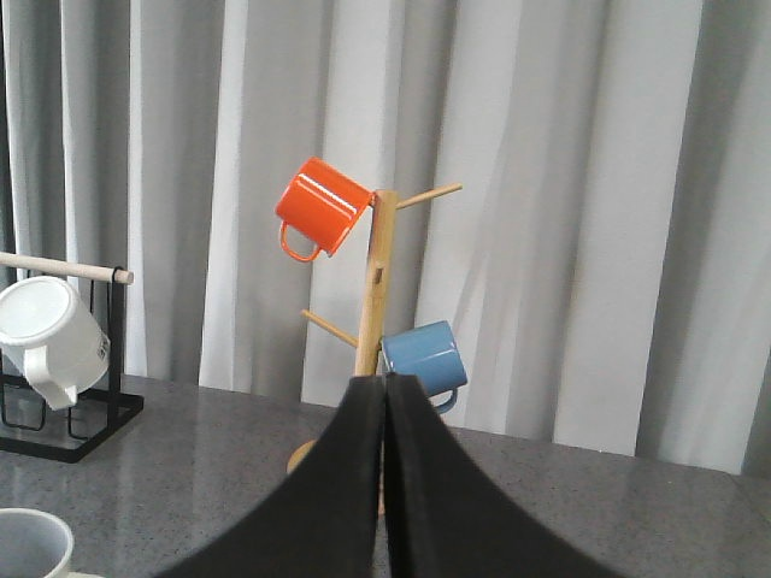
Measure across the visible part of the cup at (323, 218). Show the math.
Real size: about 6.8 cm
Endpoints: (284, 192), (347, 234)
Apparent size = sqrt((347 - 284)^2 + (234 - 192)^2) = 76 px
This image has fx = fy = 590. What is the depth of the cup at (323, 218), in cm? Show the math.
Depth = focal length * real size / apparent size = 590 * 6.8 / 76 = 52.8 cm
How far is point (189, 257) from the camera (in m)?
0.77
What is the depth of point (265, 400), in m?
0.75
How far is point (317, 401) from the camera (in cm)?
76.4
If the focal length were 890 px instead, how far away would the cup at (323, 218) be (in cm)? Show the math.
Depth = focal length * real size / apparent size = 890 * 6.8 / 76 = 79.6 cm
